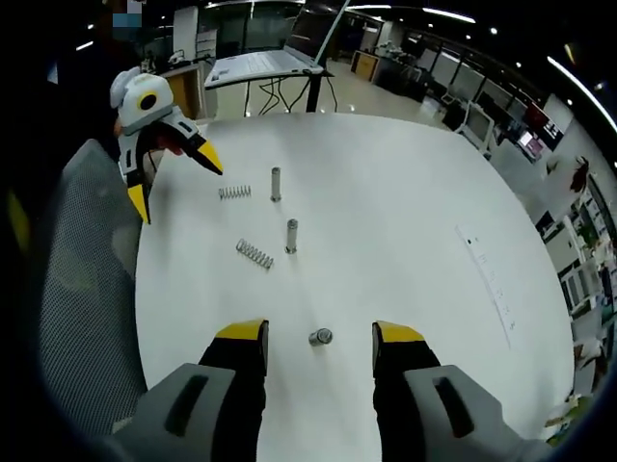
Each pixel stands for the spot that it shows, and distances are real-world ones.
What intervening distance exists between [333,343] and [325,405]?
7.9 centimetres

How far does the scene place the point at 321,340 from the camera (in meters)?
0.163

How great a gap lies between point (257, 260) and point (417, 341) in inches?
8.52

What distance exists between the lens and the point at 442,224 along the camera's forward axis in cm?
34.8

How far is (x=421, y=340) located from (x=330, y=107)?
2914mm

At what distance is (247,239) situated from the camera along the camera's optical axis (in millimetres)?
269

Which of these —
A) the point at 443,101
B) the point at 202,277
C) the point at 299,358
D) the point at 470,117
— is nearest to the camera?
the point at 299,358

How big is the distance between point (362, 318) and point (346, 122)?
503mm

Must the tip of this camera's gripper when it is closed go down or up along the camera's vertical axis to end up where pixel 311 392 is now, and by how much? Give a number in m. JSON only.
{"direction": "down", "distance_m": 0.111}

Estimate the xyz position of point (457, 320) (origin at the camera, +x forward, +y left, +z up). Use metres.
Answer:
(0.242, -0.219, -0.133)

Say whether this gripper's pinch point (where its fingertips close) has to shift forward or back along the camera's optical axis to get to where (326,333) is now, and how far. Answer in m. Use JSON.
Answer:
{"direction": "forward", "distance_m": 0.041}

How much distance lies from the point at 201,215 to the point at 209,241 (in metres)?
0.053

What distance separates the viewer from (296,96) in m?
2.463

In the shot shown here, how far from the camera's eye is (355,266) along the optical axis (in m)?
0.271

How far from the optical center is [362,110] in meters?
2.511

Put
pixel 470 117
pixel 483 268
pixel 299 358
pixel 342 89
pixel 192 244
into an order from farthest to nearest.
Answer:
pixel 342 89 → pixel 470 117 → pixel 483 268 → pixel 192 244 → pixel 299 358

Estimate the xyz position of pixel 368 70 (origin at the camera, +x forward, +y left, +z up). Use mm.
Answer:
(3575, -1247, 3927)

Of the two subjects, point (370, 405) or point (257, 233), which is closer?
point (370, 405)

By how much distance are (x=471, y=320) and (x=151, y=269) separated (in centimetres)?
49.8

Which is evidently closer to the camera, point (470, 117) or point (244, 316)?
point (244, 316)

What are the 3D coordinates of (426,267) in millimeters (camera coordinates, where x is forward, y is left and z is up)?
(288, -175, -50)

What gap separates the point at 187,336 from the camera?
18.4 cm

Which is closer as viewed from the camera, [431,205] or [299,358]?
[299,358]

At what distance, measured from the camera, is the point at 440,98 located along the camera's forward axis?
11.887 ft

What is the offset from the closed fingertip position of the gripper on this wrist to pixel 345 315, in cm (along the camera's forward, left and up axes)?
(10.7, -3.1, -3.5)

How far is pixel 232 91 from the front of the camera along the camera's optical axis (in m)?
2.441

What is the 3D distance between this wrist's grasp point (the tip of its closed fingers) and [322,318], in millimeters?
108
